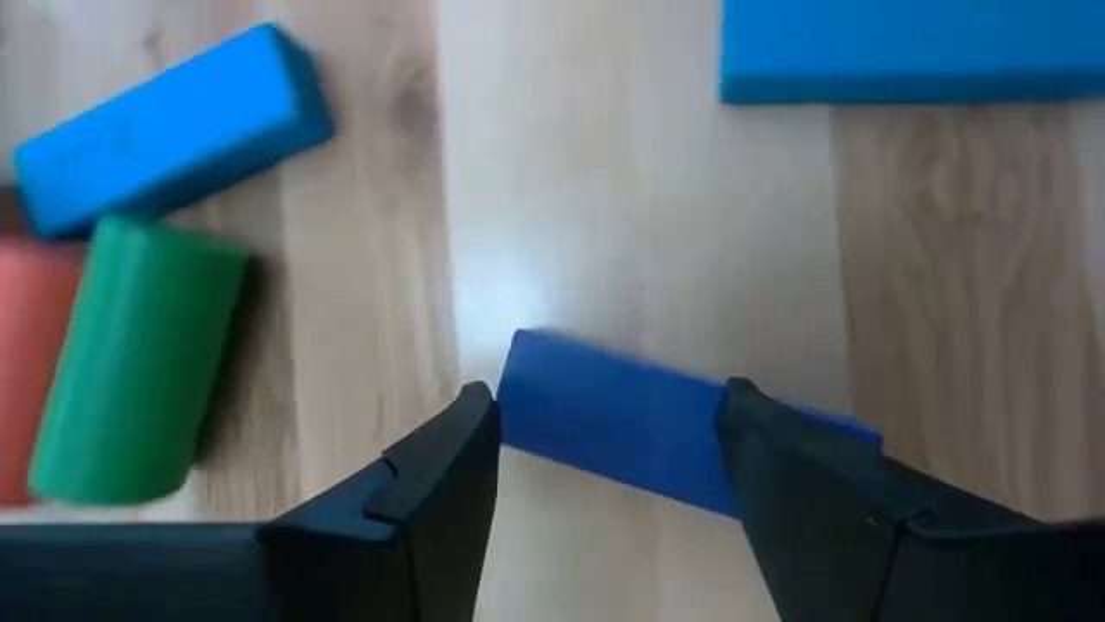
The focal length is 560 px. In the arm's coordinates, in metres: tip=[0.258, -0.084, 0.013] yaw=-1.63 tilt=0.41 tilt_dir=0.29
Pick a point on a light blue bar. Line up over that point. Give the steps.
Light blue bar: at (173, 132)
Spot straight below the gripper: (610, 412)
Offset right in the image ≈ -0.095 m
Offset up in the image ≈ 0.060 m
Image right, in the arm's axes = (cos(yaw), sin(yaw)) = (cos(-1.63), sin(-1.63)) = (-0.059, -0.998)
Image up, in the arm's axes = (-sin(yaw), cos(yaw)) = (0.998, -0.059)
Move = offset right × image right + offset up × image up = -0.095 × (-0.059, -0.998) + 0.060 × (0.998, -0.059) = (0.065, 0.091) m
Goal = tip + move = (0.258, -0.084) + (0.065, 0.091) = (0.323, 0.007) m
Distance to move = √(0.065² + 0.091²) = 0.112 m
Lined up before the move (within 0.02 m)? 0.112 ≥ 0.02, so no
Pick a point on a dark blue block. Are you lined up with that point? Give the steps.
Dark blue block: at (646, 431)
Spot straight below the gripper: (610, 412)
Offset right in the image ≈ 0.007 m
Offset up in the image ≈ -0.004 m
Image right, in the arm's axes = (cos(yaw), sin(yaw)) = (cos(-1.63), sin(-1.63)) = (-0.059, -0.998)
Image up, in the arm's axes = (-sin(yaw), cos(yaw)) = (0.998, -0.059)
Move = offset right × image right + offset up × image up = 0.007 × (-0.059, -0.998) + (-0.004) × (0.998, -0.059) = (-0.004, -0.007) m
Goal = tip + move = (0.258, -0.084) + (-0.004, -0.007) = (0.254, -0.091) m
Distance to move = √((-0.004)² + (-0.007)²) = 0.008 m
Lined up (within 0.02 m)? 0.008 < 0.02, so yes
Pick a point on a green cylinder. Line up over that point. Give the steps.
Green cylinder: at (130, 380)
Spot straight below the gripper: (610, 412)
Offset right in the image ≈ -0.101 m
Offset up in the image ≈ 0.006 m
Image right, in the arm's axes = (cos(yaw), sin(yaw)) = (cos(-1.63), sin(-1.63)) = (-0.059, -0.998)
Image up, in the arm's axes = (-sin(yaw), cos(yaw)) = (0.998, -0.059)
Move = offset right × image right + offset up × image up = -0.101 × (-0.059, -0.998) + 0.006 × (0.998, -0.059) = (0.012, 0.100) m
Goal = tip + move = (0.258, -0.084) + (0.012, 0.100) = (0.270, 0.016) m
Distance to move = √(0.012² + 0.100²) = 0.101 m
Lined up before the move (within 0.02 m)? 0.101 ≥ 0.02, so no
